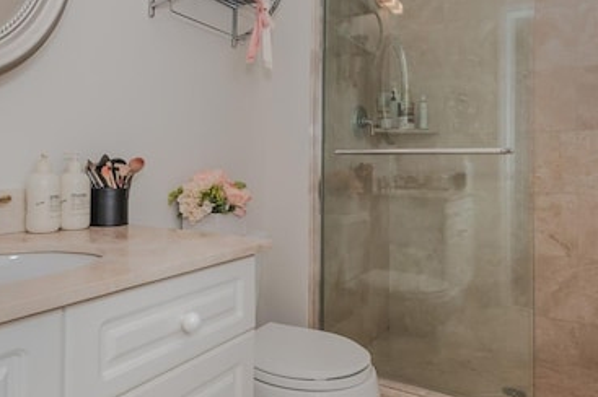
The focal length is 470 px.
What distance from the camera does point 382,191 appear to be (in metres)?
2.12

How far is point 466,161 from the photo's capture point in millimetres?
1854

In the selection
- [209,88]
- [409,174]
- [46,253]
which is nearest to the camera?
[46,253]

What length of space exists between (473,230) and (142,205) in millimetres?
1266

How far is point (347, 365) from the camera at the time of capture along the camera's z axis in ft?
4.47

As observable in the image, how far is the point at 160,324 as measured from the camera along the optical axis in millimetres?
797

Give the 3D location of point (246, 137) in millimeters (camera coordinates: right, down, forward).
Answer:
(-222, -260, 1920)

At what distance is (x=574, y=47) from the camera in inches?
86.8

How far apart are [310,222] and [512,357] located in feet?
2.85

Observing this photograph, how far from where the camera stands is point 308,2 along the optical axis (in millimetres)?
1853

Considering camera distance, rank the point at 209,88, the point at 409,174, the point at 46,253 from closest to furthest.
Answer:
the point at 46,253, the point at 209,88, the point at 409,174

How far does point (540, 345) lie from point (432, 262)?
77 cm

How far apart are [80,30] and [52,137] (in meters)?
0.31

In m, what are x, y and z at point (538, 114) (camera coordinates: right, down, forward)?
(1.16, -0.42, 2.31)

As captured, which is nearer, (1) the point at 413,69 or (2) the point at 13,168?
(2) the point at 13,168

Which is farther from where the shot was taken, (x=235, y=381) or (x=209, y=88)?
(x=209, y=88)

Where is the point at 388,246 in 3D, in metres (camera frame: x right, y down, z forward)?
(0.40, 0.21, 2.17)

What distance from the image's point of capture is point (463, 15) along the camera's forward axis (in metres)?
1.81

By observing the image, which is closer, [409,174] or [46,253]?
[46,253]

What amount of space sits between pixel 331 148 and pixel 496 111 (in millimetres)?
643

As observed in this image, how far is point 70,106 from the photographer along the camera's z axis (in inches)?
46.6

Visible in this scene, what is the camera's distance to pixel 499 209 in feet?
5.94

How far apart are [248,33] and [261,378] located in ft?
4.20
